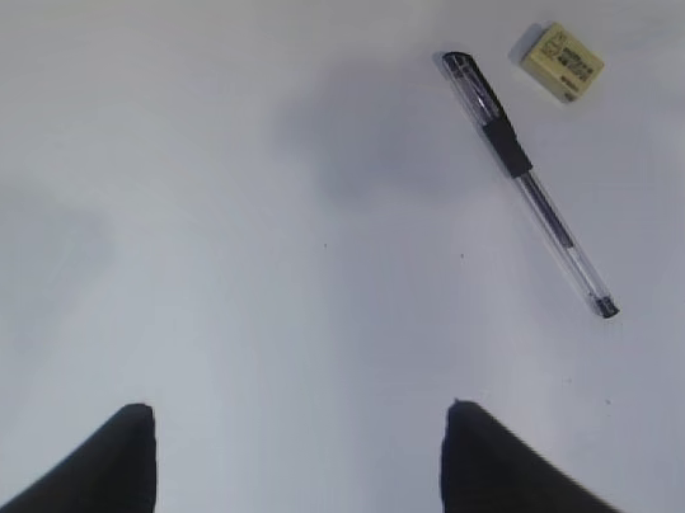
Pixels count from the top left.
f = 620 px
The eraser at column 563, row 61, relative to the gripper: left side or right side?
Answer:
Right.
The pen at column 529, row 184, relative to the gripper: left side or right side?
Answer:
Right.
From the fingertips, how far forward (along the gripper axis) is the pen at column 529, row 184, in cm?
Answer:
~20.5 cm.
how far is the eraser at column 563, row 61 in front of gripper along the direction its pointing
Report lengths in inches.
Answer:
~8.5 in.
